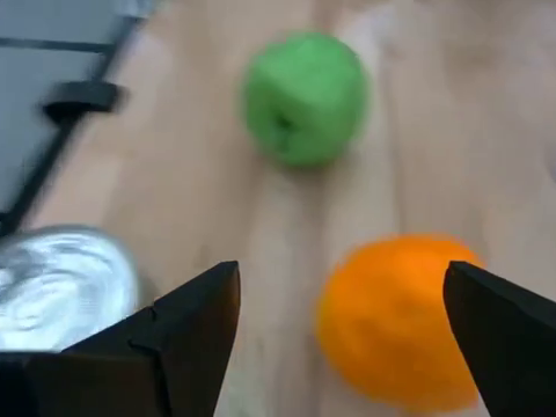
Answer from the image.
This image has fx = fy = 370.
**Question:** fingertips short of the apple after moving the gripper 0.064 m forward? Return a boolean.
**Answer:** True

**Question:** Does the apple need to move down or up in the image so that it reaches the yellow fruit seen at (386, 337)?
**Answer:** Down.

**Question:** If someone dragged the apple to the yellow fruit seen at (386, 337), would that drag bring the object closer to the camera or farther from it?
**Answer:** Closer.

